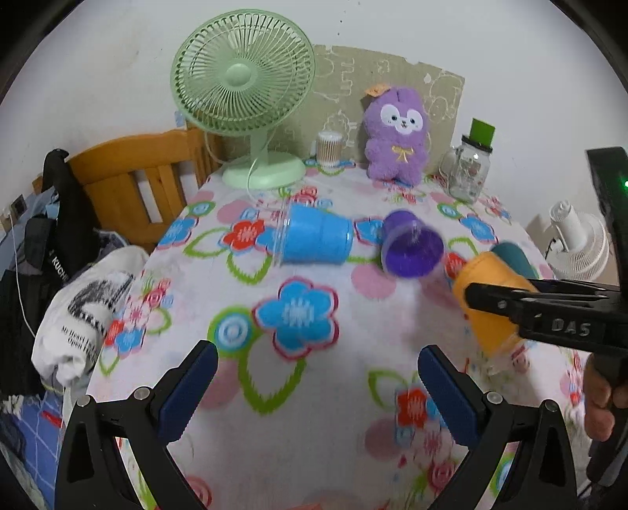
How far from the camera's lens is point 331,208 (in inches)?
14.71

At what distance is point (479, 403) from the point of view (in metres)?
0.060

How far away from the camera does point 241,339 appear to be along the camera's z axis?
212mm

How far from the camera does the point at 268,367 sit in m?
0.196

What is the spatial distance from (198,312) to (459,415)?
23.9 cm

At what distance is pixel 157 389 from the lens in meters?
0.066

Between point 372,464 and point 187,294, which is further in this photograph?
point 187,294

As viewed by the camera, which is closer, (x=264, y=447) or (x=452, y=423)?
(x=452, y=423)

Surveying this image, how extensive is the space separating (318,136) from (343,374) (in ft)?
1.536

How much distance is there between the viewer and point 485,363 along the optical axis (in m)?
0.195

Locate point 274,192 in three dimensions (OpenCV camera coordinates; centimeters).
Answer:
(-7.2, -14.2, 40.3)

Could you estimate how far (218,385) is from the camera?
179 mm

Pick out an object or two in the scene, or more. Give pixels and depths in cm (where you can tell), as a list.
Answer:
- purple cup [411, 249]: 29.8 cm
- purple plush toy [397, 133]: 39.3 cm
- cotton-swab jar [329, 146]: 46.5 cm
- white fan [581, 247]
- glass mug jar [468, 172]
- green fan [245, 89]: 24.7 cm

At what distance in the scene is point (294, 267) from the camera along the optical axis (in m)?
0.278

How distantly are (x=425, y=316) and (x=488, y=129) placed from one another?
404mm

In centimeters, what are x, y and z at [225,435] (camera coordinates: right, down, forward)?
(-7.2, 12.7, 15.0)

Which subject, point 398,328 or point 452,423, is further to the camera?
point 398,328

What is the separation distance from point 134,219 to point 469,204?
937 mm
